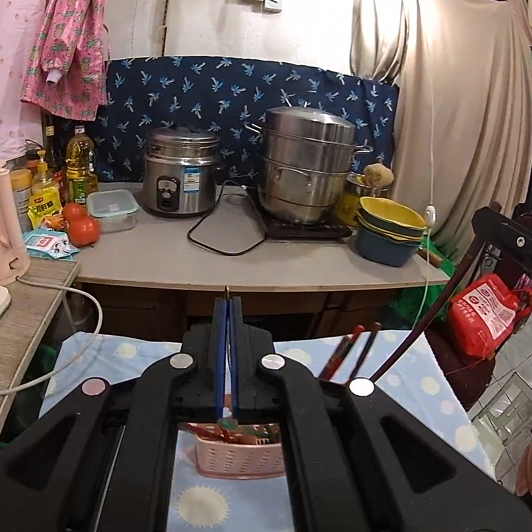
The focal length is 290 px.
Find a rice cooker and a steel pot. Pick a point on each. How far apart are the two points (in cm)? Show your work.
Rice cooker: at (182, 157), depth ≈ 79.2 cm
Steel pot: at (295, 195), depth ≈ 76.9 cm
Gap in the image plane ≈ 33.7 cm
Depth gap = 79.2 − 76.9 = 2.3 cm
Straight-line distance = √(gap in the image plane² + depth gap²) = √(33.7² + 2.3²) = 33.8 cm
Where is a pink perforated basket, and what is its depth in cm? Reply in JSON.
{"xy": [218, 460], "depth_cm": 23.7}
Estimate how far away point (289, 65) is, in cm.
92.0
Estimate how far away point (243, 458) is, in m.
0.23
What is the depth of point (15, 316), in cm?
39.6
